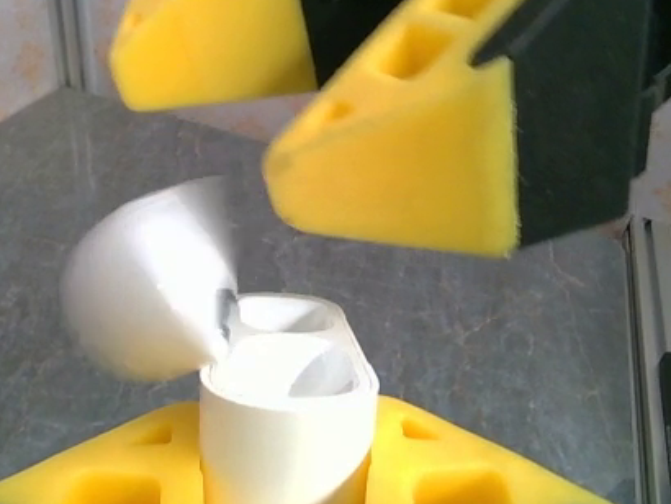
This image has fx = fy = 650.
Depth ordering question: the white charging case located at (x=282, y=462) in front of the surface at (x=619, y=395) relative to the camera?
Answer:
Yes.
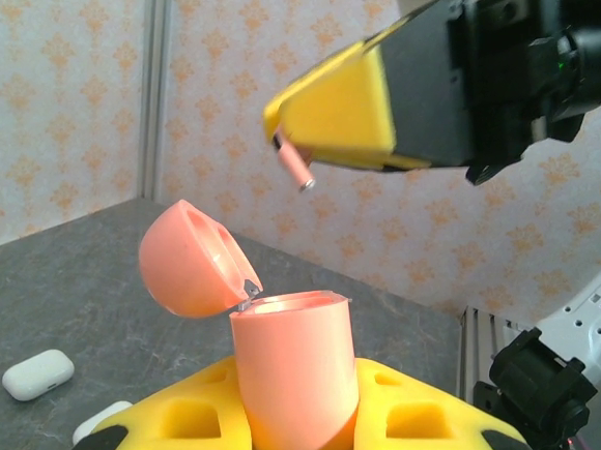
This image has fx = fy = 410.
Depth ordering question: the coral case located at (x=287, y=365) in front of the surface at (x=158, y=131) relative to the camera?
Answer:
Yes.
